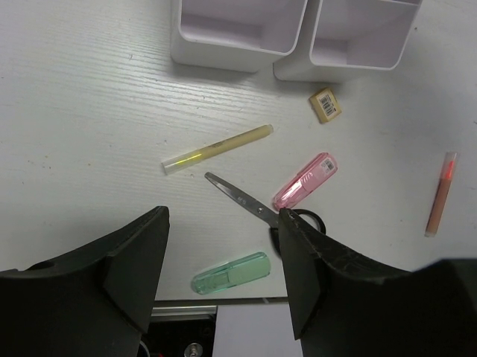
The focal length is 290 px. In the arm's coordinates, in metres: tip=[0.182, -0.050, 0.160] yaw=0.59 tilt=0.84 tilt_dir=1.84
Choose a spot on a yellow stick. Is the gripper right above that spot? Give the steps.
Yellow stick: at (217, 149)
Where the gripper would land: (178, 183)
Error right in the picture ≈ 0.039 m
Error up in the picture ≈ 0.034 m
Picture right, in the arm's axes = (cos(yaw), sin(yaw)) = (cos(0.59), sin(0.59)) = (0.831, 0.556)
Picture up, in the arm's axes = (-sin(yaw), cos(yaw)) = (-0.556, 0.831)
Move = error right × picture right + error up × picture up = 0.039 × (0.831, 0.556) + 0.034 × (-0.556, 0.831) = (0.014, 0.050) m
Target = tip + move = (0.182, -0.050) + (0.014, 0.050) = (0.196, 0.000) m
Distance to move = √(0.014² + 0.050²) = 0.052 m
Lined up (within 0.02 m)? 0.052 ≥ 0.02, so no
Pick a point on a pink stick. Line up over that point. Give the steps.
Pink stick: at (440, 193)
Where the gripper would land: (178, 183)
Error right in the picture ≈ 0.350 m
Error up in the picture ≈ -0.024 m
Picture right, in the arm's axes = (cos(yaw), sin(yaw)) = (cos(0.59), sin(0.59)) = (0.831, 0.556)
Picture up, in the arm's axes = (-sin(yaw), cos(yaw)) = (-0.556, 0.831)
Move = error right × picture right + error up × picture up = 0.350 × (0.831, 0.556) + (-0.024) × (-0.556, 0.831) = (0.304, 0.175) m
Target = tip + move = (0.182, -0.050) + (0.304, 0.175) = (0.486, 0.125) m
Distance to move = √(0.304² + 0.175²) = 0.351 m
Lined up already (within 0.02 m)? 0.351 ≥ 0.02, so no
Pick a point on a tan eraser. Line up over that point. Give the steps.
Tan eraser: at (326, 104)
Where the gripper would land: (178, 183)
Error right in the picture ≈ 0.159 m
Error up in the picture ≈ 0.083 m
Picture right, in the arm's axes = (cos(yaw), sin(yaw)) = (cos(0.59), sin(0.59)) = (0.831, 0.556)
Picture up, in the arm's axes = (-sin(yaw), cos(yaw)) = (-0.556, 0.831)
Move = error right × picture right + error up × picture up = 0.159 × (0.831, 0.556) + 0.083 × (-0.556, 0.831) = (0.086, 0.157) m
Target = tip + move = (0.182, -0.050) + (0.086, 0.157) = (0.268, 0.107) m
Distance to move = √(0.086² + 0.157²) = 0.179 m
Lined up already (within 0.02 m)? 0.179 ≥ 0.02, so no
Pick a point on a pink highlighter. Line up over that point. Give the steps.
Pink highlighter: at (305, 181)
Where the gripper would land: (178, 183)
Error right in the picture ≈ 0.138 m
Error up in the picture ≈ -0.001 m
Picture right, in the arm's axes = (cos(yaw), sin(yaw)) = (cos(0.59), sin(0.59)) = (0.831, 0.556)
Picture up, in the arm's axes = (-sin(yaw), cos(yaw)) = (-0.556, 0.831)
Move = error right × picture right + error up × picture up = 0.138 × (0.831, 0.556) + (-0.001) × (-0.556, 0.831) = (0.115, 0.076) m
Target = tip + move = (0.182, -0.050) + (0.115, 0.076) = (0.297, 0.026) m
Distance to move = √(0.115² + 0.076²) = 0.138 m
Lined up already (within 0.02 m)? 0.138 ≥ 0.02, so no
